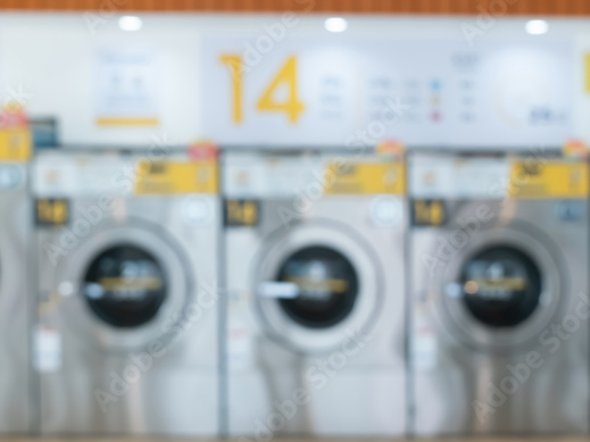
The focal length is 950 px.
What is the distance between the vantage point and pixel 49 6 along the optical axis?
14.0 ft

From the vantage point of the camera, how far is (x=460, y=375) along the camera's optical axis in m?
4.27

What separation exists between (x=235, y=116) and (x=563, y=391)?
6.81 ft

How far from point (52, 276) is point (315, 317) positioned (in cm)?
117

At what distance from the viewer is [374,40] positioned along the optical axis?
5.03 m

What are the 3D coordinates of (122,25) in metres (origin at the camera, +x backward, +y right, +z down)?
(-4.77, -0.88, -1.00)

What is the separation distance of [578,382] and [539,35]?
1.86m

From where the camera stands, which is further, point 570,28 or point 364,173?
point 570,28

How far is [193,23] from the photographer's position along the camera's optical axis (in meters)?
4.90

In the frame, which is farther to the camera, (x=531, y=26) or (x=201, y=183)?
(x=531, y=26)

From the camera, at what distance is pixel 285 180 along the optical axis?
13.8 feet

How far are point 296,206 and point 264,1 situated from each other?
98 cm

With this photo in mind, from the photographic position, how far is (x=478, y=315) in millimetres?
4334

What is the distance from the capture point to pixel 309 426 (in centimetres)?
421

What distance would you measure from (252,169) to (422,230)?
79 centimetres

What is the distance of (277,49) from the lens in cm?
501

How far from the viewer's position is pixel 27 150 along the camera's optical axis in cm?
410

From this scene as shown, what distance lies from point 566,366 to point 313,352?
113 cm

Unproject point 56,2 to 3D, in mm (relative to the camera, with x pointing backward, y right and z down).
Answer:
(-4270, -1092, -1000)

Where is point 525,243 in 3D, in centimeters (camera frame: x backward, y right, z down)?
(-432, 102, 10)

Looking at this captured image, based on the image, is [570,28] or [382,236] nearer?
[382,236]
